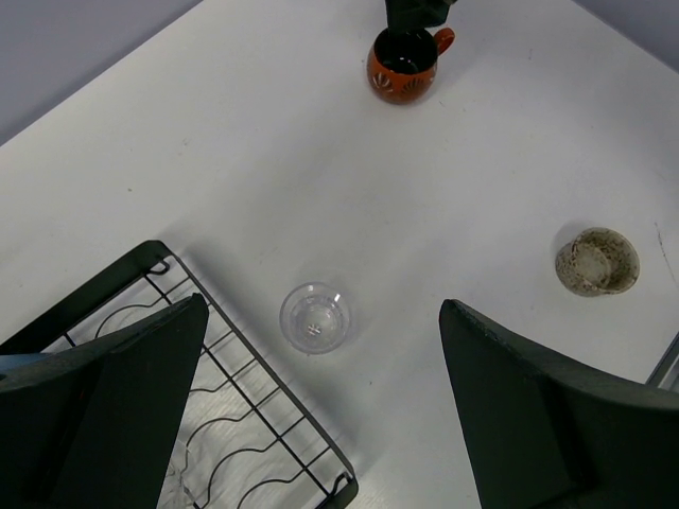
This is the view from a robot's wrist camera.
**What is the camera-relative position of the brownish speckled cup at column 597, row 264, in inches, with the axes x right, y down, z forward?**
(11.5, 0.3, 18.1)

